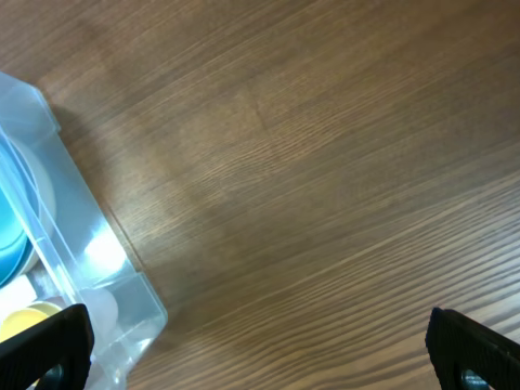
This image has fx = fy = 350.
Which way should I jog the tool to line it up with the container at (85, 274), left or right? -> left
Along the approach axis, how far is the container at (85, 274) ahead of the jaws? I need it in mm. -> 202 mm
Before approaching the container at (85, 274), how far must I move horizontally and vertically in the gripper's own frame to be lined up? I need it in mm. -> 179 mm left; 140 mm down
